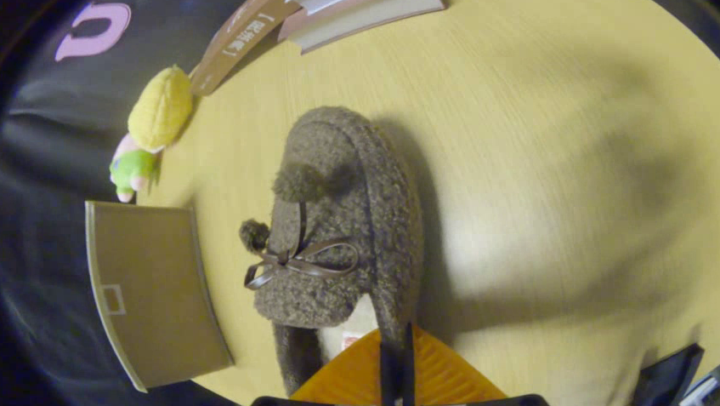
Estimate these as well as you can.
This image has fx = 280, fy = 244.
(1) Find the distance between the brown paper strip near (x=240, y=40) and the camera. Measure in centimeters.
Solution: 28.0 centimeters
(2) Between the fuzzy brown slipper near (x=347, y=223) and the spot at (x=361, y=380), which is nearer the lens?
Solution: the spot at (x=361, y=380)
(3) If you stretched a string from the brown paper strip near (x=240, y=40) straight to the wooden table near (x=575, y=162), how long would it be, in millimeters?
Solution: 396 millimeters
